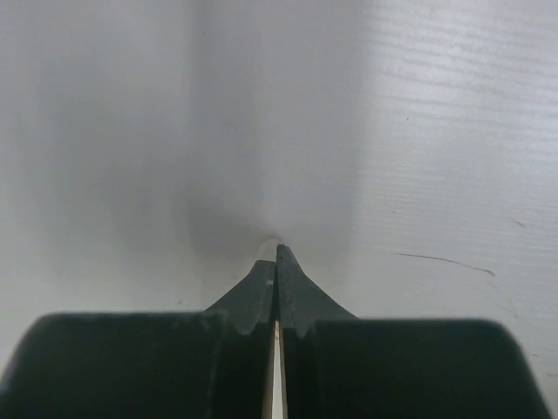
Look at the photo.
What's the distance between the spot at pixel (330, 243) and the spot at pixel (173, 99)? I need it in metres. About 0.09 m.
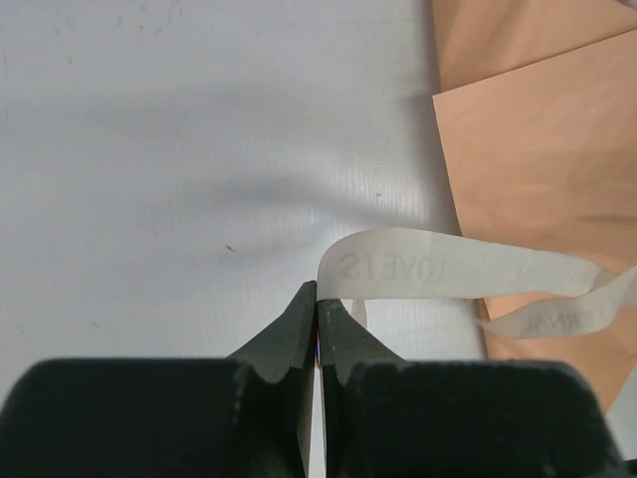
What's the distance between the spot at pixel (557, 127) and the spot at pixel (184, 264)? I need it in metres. About 0.31 m.
